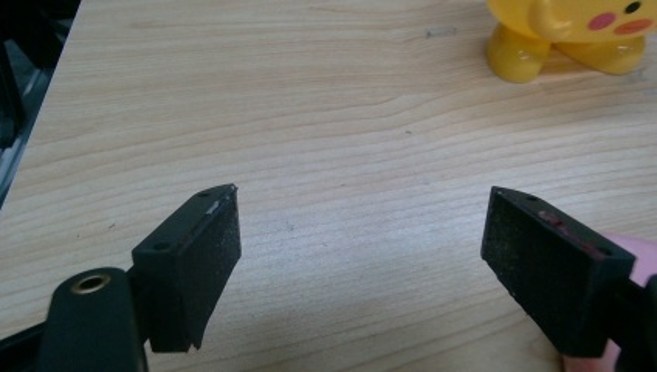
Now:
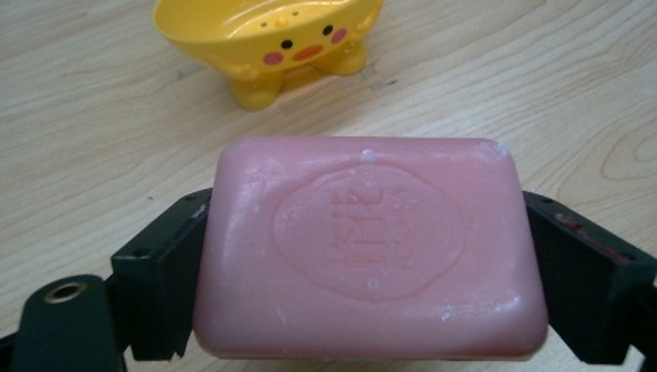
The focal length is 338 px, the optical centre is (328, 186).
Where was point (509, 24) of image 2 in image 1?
out of view
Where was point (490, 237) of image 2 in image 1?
out of view
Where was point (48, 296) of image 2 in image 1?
on the gripper
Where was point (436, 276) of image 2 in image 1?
out of view
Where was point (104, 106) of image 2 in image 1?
[352, 41]
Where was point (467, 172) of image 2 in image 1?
out of view
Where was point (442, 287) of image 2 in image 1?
out of view
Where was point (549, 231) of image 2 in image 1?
on the gripper
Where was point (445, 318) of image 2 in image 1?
out of view
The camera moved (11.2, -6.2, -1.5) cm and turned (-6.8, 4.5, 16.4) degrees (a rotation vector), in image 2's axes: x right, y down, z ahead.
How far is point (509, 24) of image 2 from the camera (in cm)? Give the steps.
Same point in image 1: out of view, so can't triangulate
Depth ≈ 22.4 cm
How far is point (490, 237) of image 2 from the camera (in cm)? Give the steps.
Same point in image 1: out of view, so can't triangulate
Depth ≈ 7.5 cm
